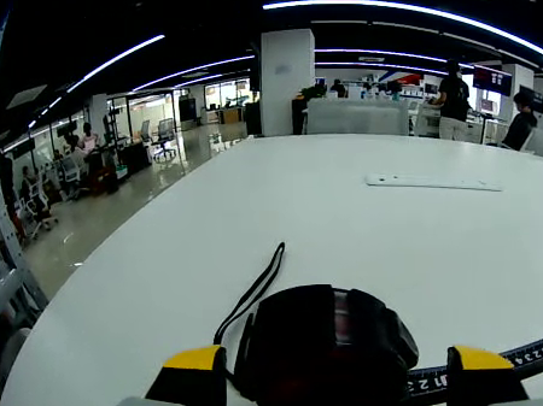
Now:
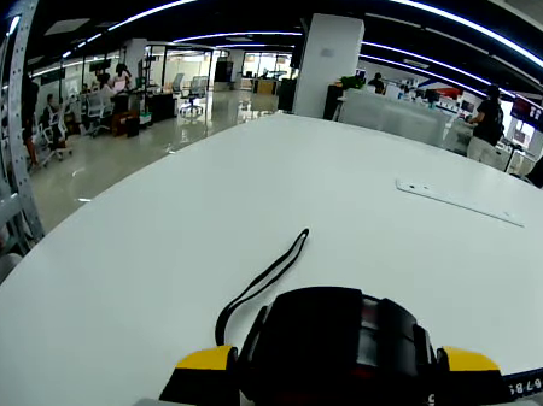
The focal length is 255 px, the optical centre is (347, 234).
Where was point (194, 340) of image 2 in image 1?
hidden
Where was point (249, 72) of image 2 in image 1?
[212, 105]
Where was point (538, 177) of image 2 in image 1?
[515, 140]
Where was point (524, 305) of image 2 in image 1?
[515, 266]
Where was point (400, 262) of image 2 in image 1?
[379, 253]
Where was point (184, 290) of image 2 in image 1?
[183, 322]
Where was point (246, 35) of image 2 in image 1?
[201, 69]
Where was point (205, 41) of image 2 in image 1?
[163, 83]
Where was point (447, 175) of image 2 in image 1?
[418, 160]
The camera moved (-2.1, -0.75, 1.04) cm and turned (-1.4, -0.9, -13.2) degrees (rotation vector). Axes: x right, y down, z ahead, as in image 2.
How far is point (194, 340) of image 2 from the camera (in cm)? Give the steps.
Match in image 1: hidden, so can't triangulate
Estimated depth ≈ 14.0 cm
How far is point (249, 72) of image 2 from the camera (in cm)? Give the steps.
Match in image 1: (212, 105)
Lens distortion: too large to triangulate
Estimated depth ≈ 487.9 cm
